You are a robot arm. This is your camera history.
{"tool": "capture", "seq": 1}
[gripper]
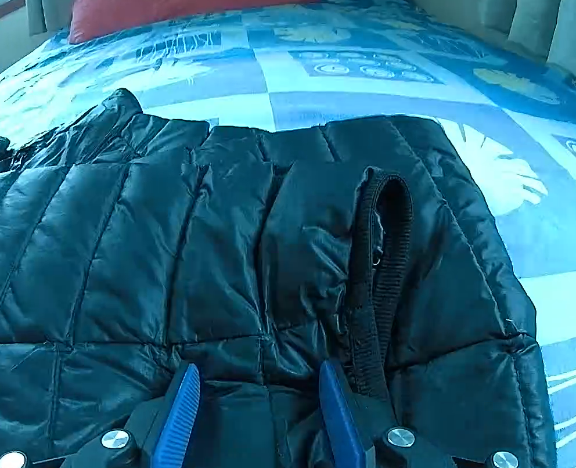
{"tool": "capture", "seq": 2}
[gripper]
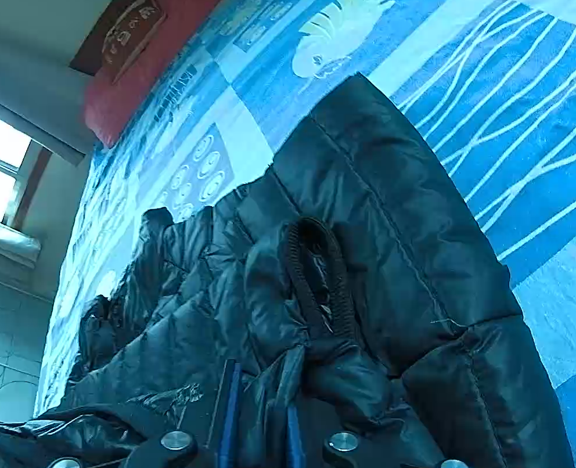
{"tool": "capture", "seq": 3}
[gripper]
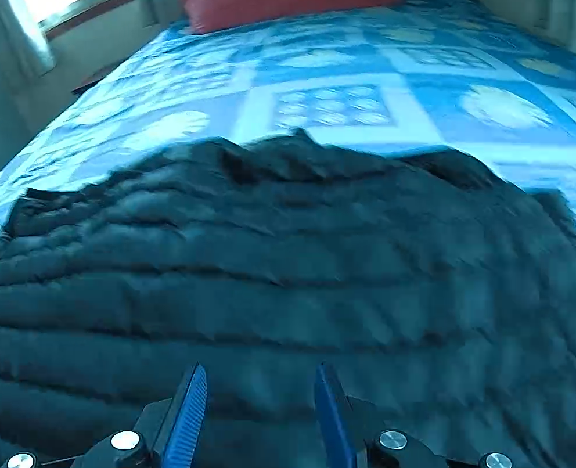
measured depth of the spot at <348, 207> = 9.4 inches
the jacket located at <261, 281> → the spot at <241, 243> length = 1.2 inches
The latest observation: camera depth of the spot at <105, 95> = 32.3 inches
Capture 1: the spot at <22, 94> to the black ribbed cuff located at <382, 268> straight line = 27.9 inches
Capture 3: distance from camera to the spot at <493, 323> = 6.6 inches
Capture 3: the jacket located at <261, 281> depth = 7.6 inches
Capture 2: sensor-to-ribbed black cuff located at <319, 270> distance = 5.9 inches
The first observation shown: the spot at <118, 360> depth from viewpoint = 4.4 inches
